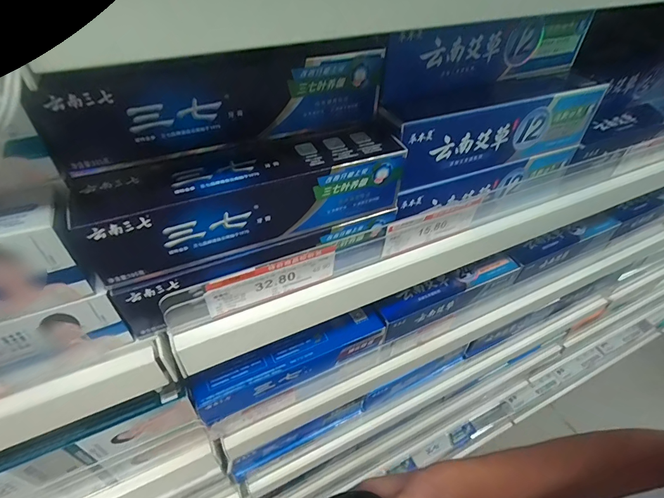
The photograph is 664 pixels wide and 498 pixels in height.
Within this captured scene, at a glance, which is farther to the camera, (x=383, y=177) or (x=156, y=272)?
(x=383, y=177)

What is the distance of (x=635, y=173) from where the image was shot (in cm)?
45.7

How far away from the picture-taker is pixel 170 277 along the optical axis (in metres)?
0.241

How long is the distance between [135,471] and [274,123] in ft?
1.292

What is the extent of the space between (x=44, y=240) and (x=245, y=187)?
10.7cm

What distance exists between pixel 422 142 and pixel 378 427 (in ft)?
2.160

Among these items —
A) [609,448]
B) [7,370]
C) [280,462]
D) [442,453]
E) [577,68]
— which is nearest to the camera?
[7,370]

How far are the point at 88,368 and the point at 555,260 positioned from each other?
607 mm

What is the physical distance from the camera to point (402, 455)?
43.81 inches

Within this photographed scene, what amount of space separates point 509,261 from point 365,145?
1.188 feet

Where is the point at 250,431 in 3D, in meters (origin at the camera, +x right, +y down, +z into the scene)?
(-0.097, 0.218, 0.443)

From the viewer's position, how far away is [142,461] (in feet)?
1.288

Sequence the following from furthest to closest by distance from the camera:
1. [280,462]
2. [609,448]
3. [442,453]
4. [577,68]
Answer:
[442,453] > [280,462] > [609,448] > [577,68]

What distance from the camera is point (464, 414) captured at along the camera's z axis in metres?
1.191

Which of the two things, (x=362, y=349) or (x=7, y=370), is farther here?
(x=362, y=349)

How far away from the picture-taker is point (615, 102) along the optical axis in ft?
1.412

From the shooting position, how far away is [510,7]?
0.253m

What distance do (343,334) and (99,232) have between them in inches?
11.94

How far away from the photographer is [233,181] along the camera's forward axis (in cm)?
22.7

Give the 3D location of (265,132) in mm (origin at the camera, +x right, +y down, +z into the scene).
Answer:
(-46, -80, 254)

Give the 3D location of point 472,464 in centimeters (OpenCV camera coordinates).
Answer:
(15.7, 24.0, 41.5)

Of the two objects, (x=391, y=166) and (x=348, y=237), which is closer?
(x=391, y=166)

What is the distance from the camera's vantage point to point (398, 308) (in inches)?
18.29
